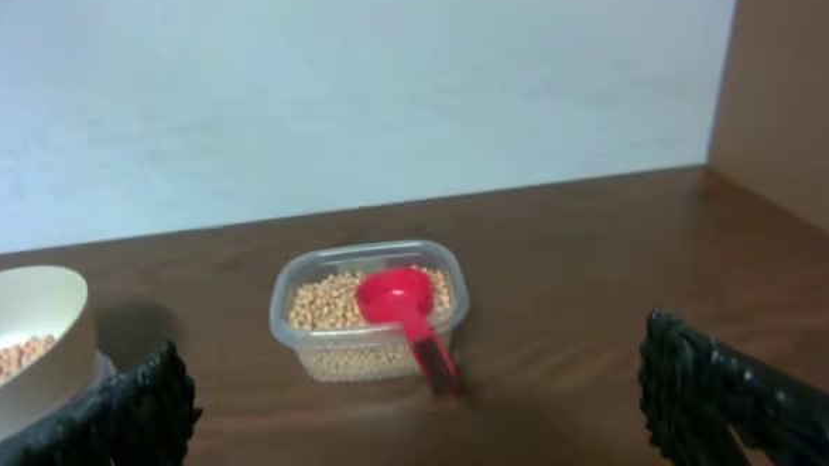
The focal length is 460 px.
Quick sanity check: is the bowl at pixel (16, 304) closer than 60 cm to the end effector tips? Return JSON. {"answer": true}
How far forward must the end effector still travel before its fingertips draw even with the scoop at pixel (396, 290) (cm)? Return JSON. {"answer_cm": 26.8}
